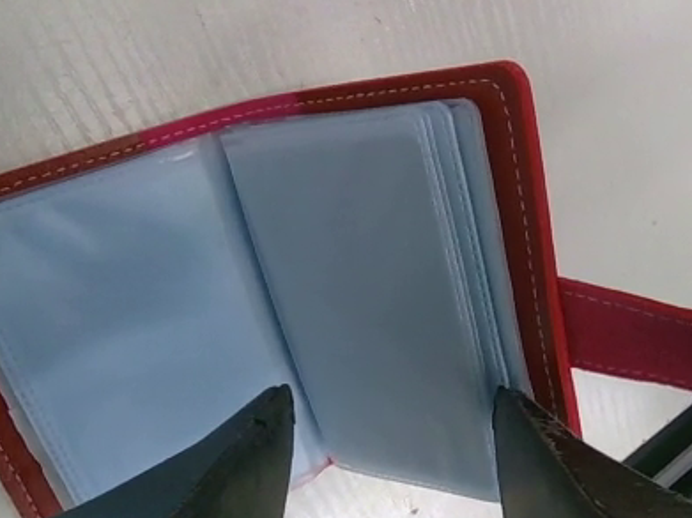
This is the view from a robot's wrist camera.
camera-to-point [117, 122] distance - 0.166 m
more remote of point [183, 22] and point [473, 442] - Point [183, 22]
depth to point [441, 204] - 0.130 m
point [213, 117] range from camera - 0.174 m
